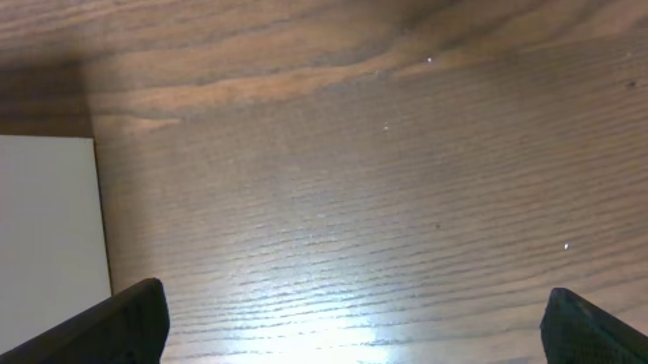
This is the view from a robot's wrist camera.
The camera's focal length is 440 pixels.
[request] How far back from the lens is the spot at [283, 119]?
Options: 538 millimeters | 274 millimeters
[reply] 274 millimeters
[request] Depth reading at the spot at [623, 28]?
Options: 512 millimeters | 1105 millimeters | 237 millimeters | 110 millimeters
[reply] 237 millimeters
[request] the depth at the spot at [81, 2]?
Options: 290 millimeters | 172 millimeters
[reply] 290 millimeters
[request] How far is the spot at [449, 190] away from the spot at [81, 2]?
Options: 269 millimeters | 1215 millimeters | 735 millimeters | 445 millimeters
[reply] 269 millimeters
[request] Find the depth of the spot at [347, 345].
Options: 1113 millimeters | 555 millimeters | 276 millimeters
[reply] 276 millimeters
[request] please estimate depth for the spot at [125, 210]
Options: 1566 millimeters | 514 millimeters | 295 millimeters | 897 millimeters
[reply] 295 millimeters
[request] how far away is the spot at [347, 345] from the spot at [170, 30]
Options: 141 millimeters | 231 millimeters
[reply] 231 millimeters
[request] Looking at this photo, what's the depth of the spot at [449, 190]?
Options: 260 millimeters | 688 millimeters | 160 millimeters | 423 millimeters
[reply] 260 millimeters
